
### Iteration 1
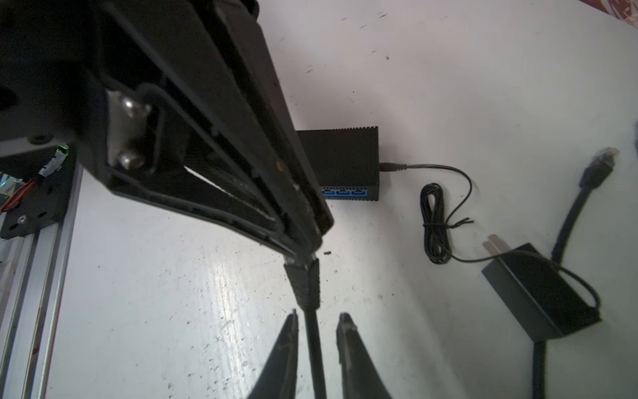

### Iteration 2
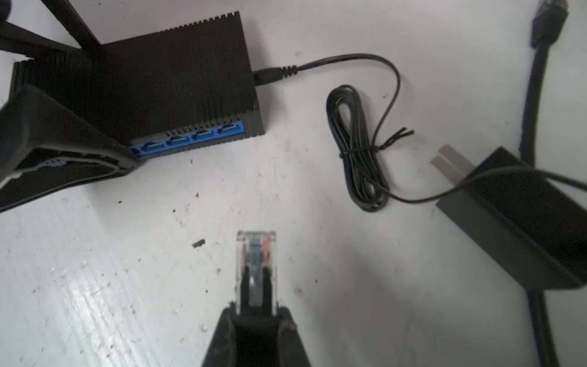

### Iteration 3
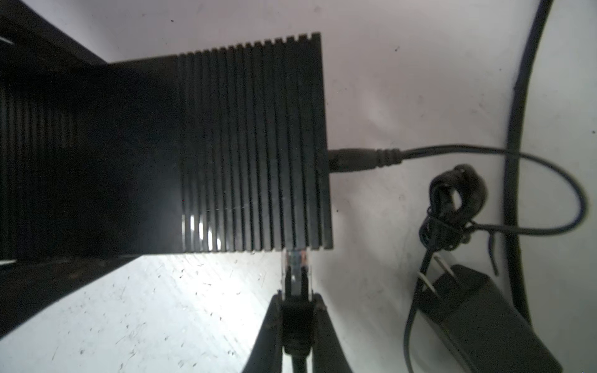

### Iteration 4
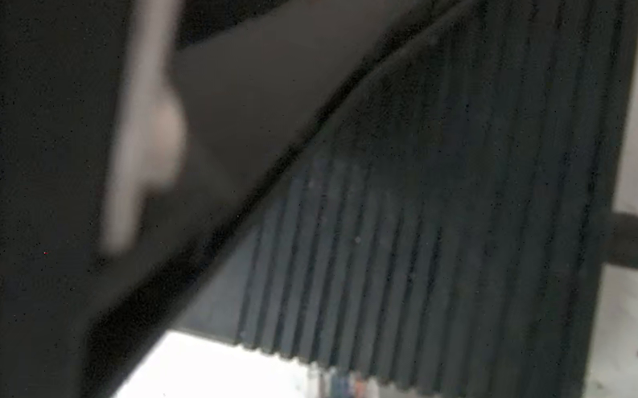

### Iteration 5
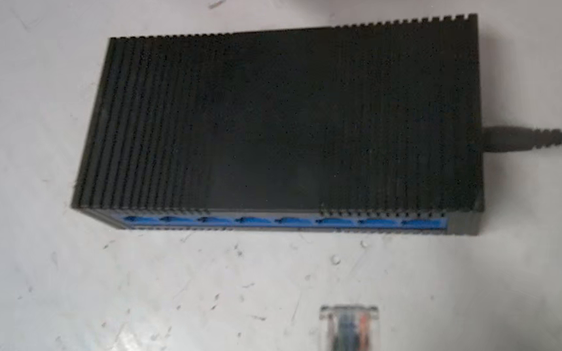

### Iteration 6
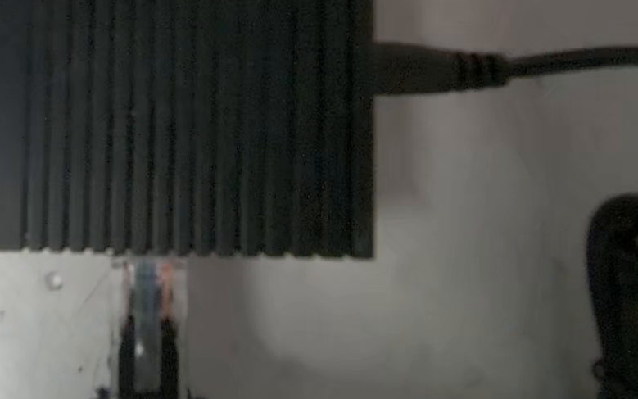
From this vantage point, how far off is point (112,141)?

7.6 cm

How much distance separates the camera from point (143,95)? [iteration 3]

7.4 cm

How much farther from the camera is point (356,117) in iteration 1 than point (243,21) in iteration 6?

19.4 cm

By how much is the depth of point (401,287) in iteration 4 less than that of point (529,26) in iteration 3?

6.3 cm

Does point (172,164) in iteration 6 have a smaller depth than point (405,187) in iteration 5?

yes

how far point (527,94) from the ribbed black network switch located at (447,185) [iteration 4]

1.6 cm

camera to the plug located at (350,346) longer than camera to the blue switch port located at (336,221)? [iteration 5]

no

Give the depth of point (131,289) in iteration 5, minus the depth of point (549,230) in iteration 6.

5.5 cm

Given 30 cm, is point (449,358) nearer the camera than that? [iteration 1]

yes

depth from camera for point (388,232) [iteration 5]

15.5 cm

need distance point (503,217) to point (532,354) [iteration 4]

1.7 cm

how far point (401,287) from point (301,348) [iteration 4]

1.6 cm

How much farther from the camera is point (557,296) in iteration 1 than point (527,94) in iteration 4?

6.4 cm

